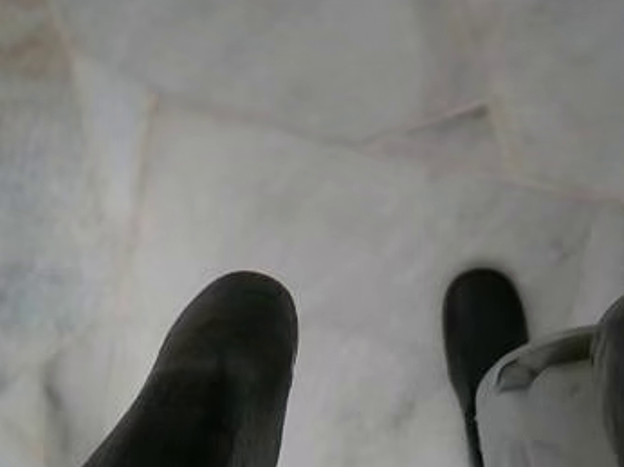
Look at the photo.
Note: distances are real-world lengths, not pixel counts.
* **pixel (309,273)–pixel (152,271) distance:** 14.0 centimetres
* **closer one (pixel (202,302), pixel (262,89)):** pixel (202,302)
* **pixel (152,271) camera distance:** 66.7 centimetres
